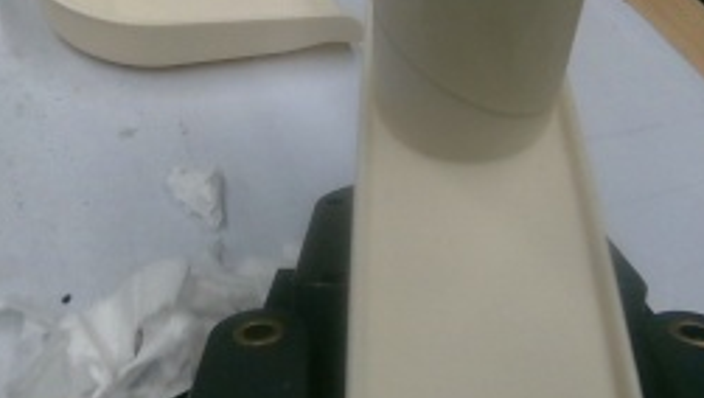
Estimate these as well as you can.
Operator: distance from camera to the brush at 475,306 (cm)? A rough figure will do. Answer in a sentence.
Robot: From the lens, the brush at 475,306 is about 7 cm away.
Operator: What's the z-distance of the spot at pixel 472,298 from the camera (cm)? A rough figure will do. Answer in a sentence.
Robot: The camera is separated from the spot at pixel 472,298 by 8 cm.
Operator: Find the distance between the spot at pixel 203,116 and the camera. (Unit: cm) A rough figure will do. Answer in a sentence.
Robot: In camera coordinates, the spot at pixel 203,116 has a depth of 19 cm.
Operator: Camera-to-spot at pixel 688,77 range (cm)? A rough figure will do. Answer in a sentence.
Robot: Along the camera's viewing axis, the spot at pixel 688,77 is 27 cm out.
Operator: Tell me how far into the scene the spot at pixel 245,133 sits, measured from the camera. (Unit: cm) A rough figure will do. Answer in a sentence.
Robot: The spot at pixel 245,133 sits 19 cm from the camera.
Operator: Which of these two is further from the camera: the spot at pixel 309,200, the spot at pixel 674,93? Answer in a sentence.
Robot: From the camera's viewpoint, the farther of the spot at pixel 309,200 and the spot at pixel 674,93 is the spot at pixel 674,93.
